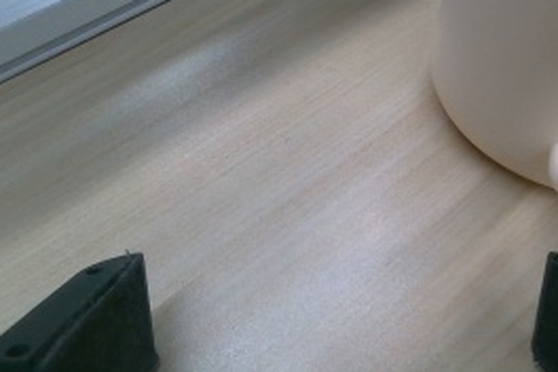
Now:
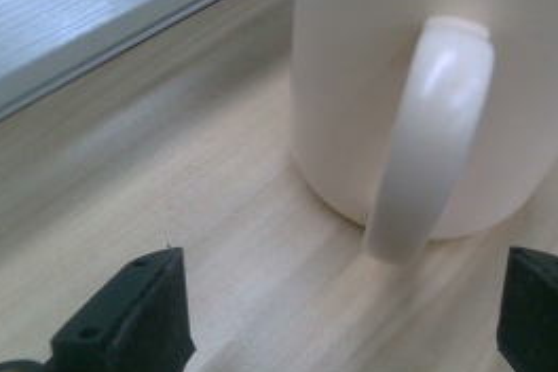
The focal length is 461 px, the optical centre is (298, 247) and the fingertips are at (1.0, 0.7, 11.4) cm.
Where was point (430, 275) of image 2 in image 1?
out of view
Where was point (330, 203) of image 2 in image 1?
[479, 146]
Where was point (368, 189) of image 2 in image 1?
[548, 133]
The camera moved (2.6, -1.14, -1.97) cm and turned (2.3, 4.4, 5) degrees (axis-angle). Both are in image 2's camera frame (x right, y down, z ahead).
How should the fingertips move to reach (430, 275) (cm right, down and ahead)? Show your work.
Match in image 1: out of view, so can't triangulate
Depth by eye ~ 13.8 cm
Right of the camera = (x - centre x) * depth / focal length = (430 - 298) * 13.8 / 461 = 4.0 cm
Down from the camera = (y - centre y) * depth / focal length = (275 - 247) * 13.8 / 461 = 0.8 cm
Offset = (right, down, depth) - fingertips = (4.0, 0.8, 13.8) - (1.0, 0.7, 11.4) = (3.0, 0.1, 2.4) cm
Between the fingers? no
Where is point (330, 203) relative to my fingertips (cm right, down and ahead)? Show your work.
Match in image 1: (479, 146)
Lens distortion: small
Without the rotation = (479, 146) rotated by (-2.3, -4.4, -5) degrees = (430, 154)
Disparity in x = 430 - 330 = 100 px
Pixels from centre = 430 - 298 = 132 px
Depth = (focal length * move right - pixels from centre * move ahead) / disparity = (461 * 2.6 - 132 * (-1.97)) / 100 = (1198.6 - (-260.04)) / 100 = 1458.64 / 100 = 14.6 cm
Right of the camera = (x - centre x) * depth / focal length = (330 - 298) * 14.6 / 461 = 1.0 cm
Down from the camera = (y - centre y) * depth / focal length = (203 - 247) * 14.6 / 461 = -1.4 cm
Offset = (right, down, depth) - fingertips = (1.0, -1.4, 14.6) - (1.0, 0.7, 11.4) = (0.0, -2.1, 3.2) cm
Between the fingers? no
